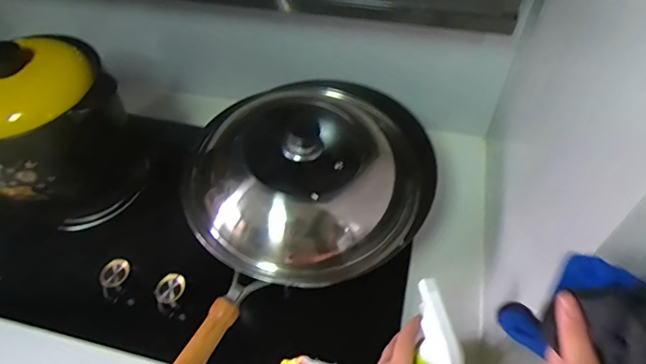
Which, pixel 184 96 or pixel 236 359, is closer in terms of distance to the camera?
pixel 236 359

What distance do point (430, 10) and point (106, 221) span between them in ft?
2.099

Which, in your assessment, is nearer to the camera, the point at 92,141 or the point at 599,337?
the point at 599,337

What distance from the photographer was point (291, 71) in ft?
3.146

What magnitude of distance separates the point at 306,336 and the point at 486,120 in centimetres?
49.0

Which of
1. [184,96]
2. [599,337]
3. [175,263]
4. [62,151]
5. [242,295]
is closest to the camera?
[599,337]

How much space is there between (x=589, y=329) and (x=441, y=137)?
612 millimetres

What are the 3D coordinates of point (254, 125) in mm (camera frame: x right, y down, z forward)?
(-94, -79, 638)

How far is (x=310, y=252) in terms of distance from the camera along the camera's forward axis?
61.1 centimetres

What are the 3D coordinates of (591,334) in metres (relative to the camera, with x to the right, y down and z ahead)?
(0.168, 0.094, 0.296)

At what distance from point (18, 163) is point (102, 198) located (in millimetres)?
164

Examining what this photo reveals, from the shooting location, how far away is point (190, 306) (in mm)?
725

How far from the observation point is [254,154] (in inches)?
24.68

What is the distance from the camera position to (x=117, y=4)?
0.828 meters

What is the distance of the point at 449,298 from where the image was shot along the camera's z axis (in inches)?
27.40

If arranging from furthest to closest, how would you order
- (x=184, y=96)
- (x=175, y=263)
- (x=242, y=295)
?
(x=184, y=96) > (x=175, y=263) > (x=242, y=295)

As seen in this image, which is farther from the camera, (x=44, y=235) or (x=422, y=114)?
(x=422, y=114)

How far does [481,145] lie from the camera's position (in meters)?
0.846

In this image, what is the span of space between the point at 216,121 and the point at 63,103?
0.228m

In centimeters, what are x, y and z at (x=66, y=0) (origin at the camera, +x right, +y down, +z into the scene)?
(-44.9, -31.8, 79.2)

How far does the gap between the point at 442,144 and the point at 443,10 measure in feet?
0.826

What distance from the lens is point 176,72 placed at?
3.110 feet

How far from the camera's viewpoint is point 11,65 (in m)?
0.613
